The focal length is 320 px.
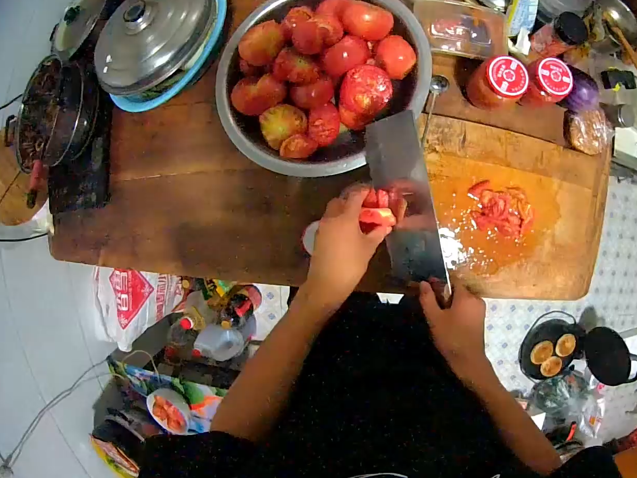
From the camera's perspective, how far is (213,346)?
117.0 cm

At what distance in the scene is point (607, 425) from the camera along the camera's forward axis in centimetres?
119.4

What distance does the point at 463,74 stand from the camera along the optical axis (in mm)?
482

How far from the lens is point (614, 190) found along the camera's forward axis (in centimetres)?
98.6

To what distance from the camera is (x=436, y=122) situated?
48.7cm

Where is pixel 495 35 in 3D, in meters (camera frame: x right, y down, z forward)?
(0.274, -0.367, 0.409)

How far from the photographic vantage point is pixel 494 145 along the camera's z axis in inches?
18.65

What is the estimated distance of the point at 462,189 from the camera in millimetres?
501

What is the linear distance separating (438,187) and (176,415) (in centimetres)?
103.4

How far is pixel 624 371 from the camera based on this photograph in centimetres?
80.4

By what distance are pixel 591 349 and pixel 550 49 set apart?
1.41 m

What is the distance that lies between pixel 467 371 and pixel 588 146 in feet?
1.63

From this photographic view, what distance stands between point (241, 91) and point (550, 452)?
0.68 meters

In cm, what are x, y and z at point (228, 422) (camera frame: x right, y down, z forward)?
(-11.2, 19.4, 30.1)

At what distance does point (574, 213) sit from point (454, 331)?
0.39 m

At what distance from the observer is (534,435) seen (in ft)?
0.87

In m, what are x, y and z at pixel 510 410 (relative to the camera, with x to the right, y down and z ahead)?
(0.214, 0.204, 0.283)

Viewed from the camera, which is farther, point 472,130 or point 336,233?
point 472,130

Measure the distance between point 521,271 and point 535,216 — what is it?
0.355 ft
